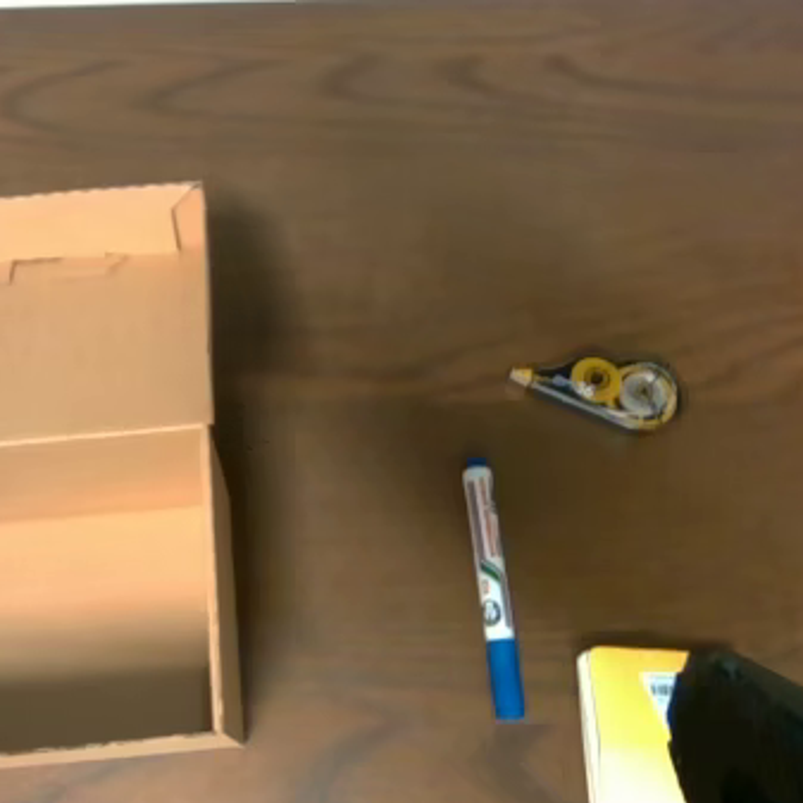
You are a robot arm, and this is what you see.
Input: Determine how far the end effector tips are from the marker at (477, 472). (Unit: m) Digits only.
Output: 0.348
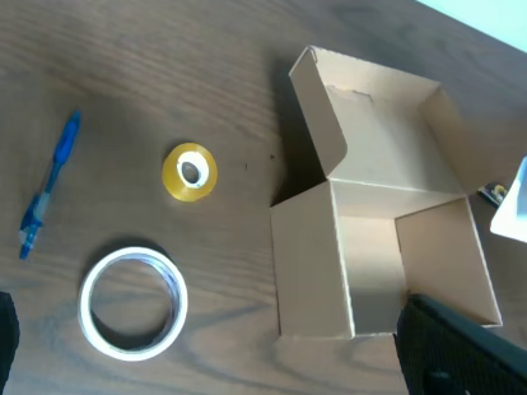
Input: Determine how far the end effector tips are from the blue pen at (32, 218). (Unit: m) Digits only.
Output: 0.289
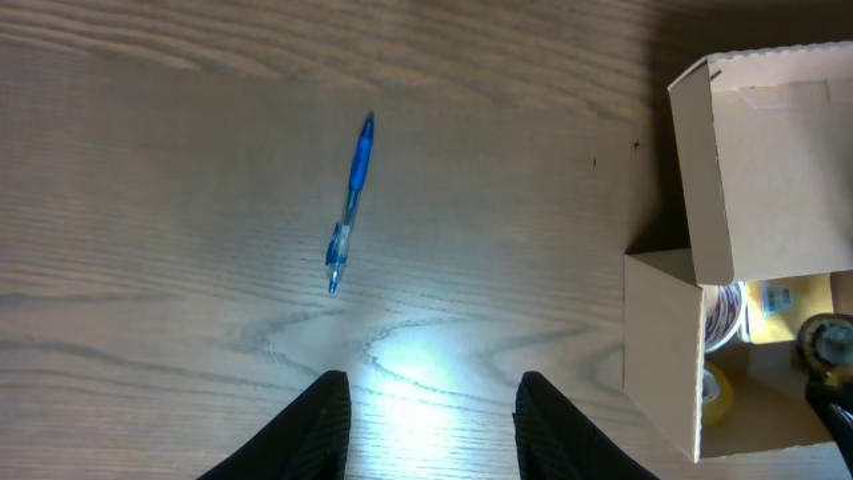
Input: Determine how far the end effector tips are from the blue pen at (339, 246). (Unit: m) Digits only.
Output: 0.269
